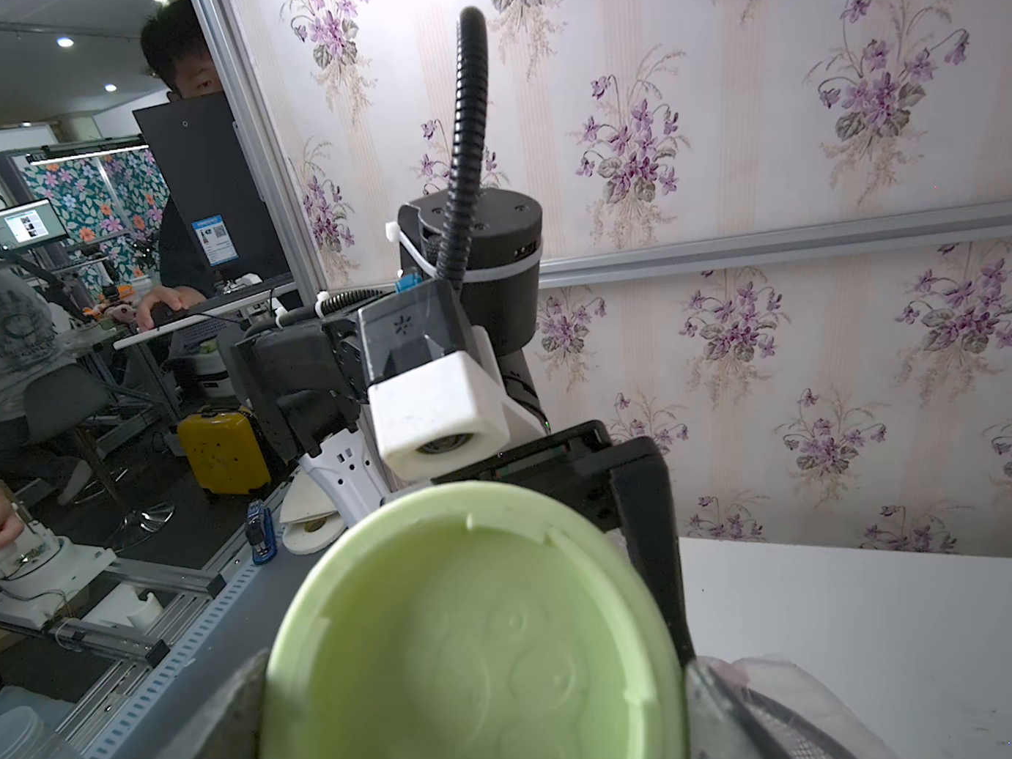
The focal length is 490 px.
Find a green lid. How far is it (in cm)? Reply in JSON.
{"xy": [475, 700], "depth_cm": 9.2}
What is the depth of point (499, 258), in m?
0.213
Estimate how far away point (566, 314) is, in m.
0.679
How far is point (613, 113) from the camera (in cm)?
54.8
